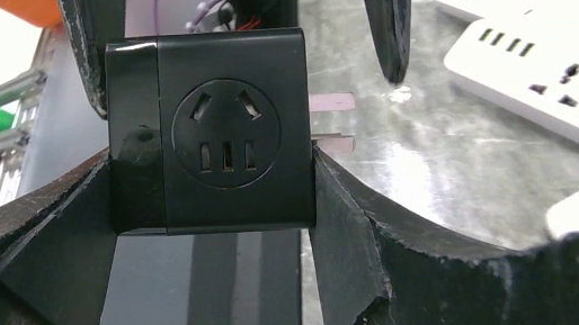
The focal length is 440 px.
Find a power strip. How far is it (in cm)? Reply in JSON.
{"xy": [520, 62], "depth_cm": 31.5}
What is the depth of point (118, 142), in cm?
12.9
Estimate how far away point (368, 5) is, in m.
0.15
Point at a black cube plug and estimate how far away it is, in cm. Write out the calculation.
Location: (211, 147)
Opposite edges: (203, 33), (215, 232)
Apparent size = √((215 − 203)² + (232 − 33)²) = 199 px
Actual size ≈ 5.7 cm
Distance = focal length × actual size / apparent size = 440 × 5.7 / 199 = 12.6 cm
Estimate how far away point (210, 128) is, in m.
0.13
